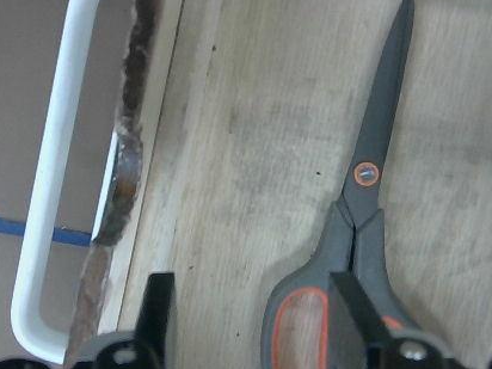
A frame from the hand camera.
Tell me how wide the blade near 363,179 is.
Answer: About 1.3 centimeters, judging by the image.
Tell me how long the blade near 363,179 is, end to end.
Answer: It's 9.3 centimeters long.
Find the depth of the scissors near 350,245.
Answer: Looks like 24.0 centimeters.
